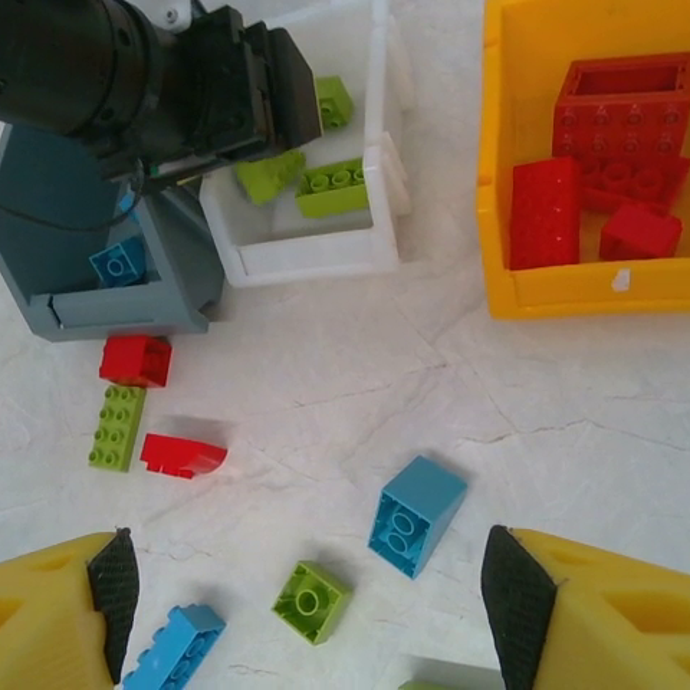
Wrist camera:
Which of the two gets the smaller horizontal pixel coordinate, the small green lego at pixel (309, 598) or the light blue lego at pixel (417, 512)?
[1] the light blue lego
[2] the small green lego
[2]
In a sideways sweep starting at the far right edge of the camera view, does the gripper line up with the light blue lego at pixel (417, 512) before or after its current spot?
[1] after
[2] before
[2]
